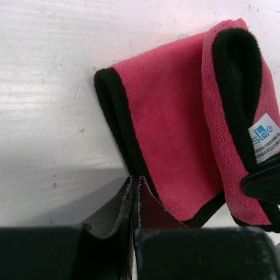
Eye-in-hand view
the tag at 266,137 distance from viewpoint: 0.124 m
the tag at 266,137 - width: 0.017 m
